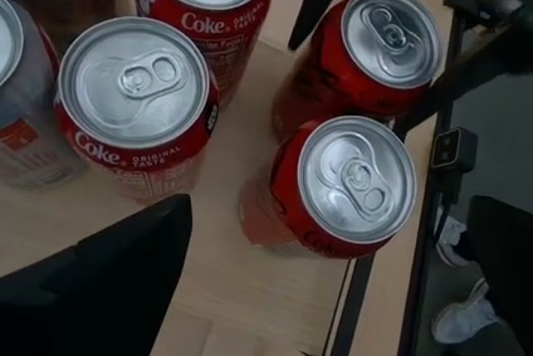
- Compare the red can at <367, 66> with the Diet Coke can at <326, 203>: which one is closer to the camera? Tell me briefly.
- The Diet Coke can is nearer.
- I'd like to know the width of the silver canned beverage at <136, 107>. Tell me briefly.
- About 5.8 cm.
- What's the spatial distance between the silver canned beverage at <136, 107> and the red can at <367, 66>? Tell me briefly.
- Around 10.2 cm, point to point.
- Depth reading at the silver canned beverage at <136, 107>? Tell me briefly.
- 15.3 cm, roughly.
